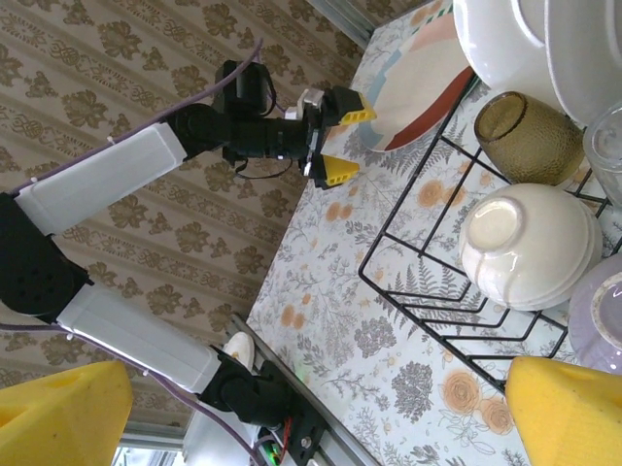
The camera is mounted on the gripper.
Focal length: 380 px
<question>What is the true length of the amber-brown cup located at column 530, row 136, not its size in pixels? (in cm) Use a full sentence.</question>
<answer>The longest visible dimension of the amber-brown cup located at column 530, row 136 is 9.8 cm.</answer>
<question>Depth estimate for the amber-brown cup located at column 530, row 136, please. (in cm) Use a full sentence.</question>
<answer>From the viewpoint of this photo, the amber-brown cup located at column 530, row 136 is 31.5 cm away.</answer>
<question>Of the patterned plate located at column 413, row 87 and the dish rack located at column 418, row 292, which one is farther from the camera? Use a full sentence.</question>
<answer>Of the dish rack located at column 418, row 292 and the patterned plate located at column 413, row 87, the one farther from the camera is the patterned plate.</answer>
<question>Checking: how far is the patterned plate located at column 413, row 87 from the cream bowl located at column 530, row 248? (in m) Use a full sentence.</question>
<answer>Going straight from the patterned plate located at column 413, row 87 to the cream bowl located at column 530, row 248 covers 0.424 m.</answer>
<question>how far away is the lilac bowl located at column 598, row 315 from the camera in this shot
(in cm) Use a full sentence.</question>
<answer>The lilac bowl located at column 598, row 315 appears at a camera distance of 22.9 cm.</answer>
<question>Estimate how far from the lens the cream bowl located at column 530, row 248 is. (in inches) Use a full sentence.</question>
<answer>The depth of the cream bowl located at column 530, row 248 is 11.4 in.</answer>
